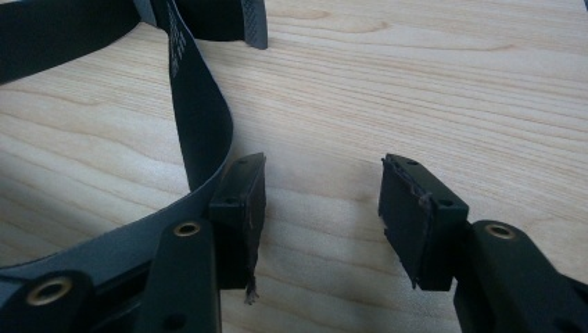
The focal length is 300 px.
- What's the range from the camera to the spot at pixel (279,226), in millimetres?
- 108 mm
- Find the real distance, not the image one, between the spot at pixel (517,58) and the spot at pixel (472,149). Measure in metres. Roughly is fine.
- 0.07 m
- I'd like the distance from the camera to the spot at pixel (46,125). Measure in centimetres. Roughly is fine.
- 13 cm
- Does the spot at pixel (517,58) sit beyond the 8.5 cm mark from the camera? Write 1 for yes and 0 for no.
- 1
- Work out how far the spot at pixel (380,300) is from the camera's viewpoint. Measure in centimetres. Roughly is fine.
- 10 cm
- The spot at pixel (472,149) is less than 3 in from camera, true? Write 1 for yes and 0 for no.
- 0
